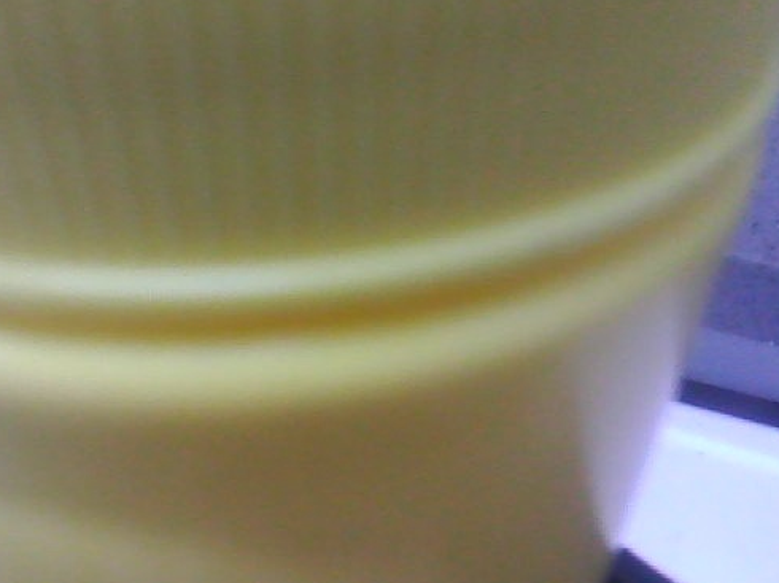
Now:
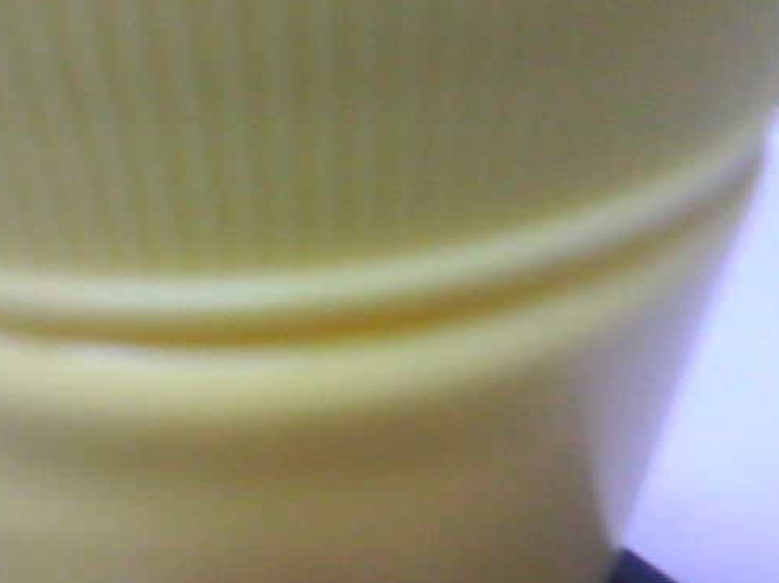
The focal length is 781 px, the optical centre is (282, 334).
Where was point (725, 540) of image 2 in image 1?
out of view
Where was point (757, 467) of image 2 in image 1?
out of view
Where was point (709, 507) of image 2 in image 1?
out of view
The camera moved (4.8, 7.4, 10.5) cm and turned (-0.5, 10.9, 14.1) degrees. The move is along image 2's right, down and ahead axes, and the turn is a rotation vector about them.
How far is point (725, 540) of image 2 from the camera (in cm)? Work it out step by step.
Match in image 1: out of view, so can't triangulate
Estimated depth ~ 18.6 cm
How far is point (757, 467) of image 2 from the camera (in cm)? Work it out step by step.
Match in image 1: out of view, so can't triangulate
Estimated depth ~ 19.8 cm
